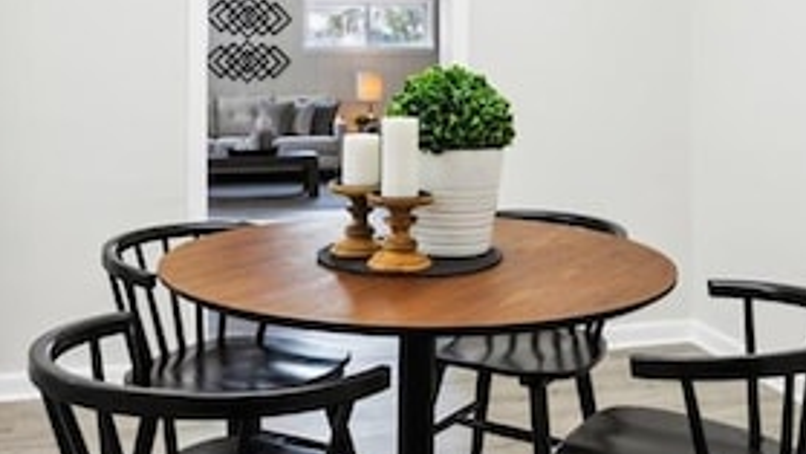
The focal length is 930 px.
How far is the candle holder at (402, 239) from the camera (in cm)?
171.5
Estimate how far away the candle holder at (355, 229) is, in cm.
183.2
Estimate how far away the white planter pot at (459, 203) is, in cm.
178.4
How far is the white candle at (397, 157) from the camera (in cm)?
166.7
